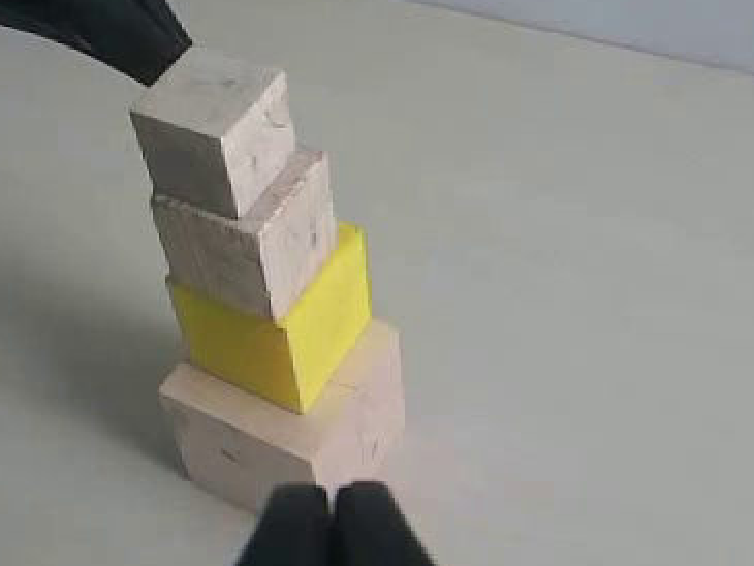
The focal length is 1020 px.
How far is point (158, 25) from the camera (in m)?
0.369
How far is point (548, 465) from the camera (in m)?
0.500
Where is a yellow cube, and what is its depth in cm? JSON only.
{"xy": [284, 362], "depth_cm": 41.0}
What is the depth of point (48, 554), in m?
0.502
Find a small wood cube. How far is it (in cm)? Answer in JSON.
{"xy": [213, 124], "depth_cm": 33.6}
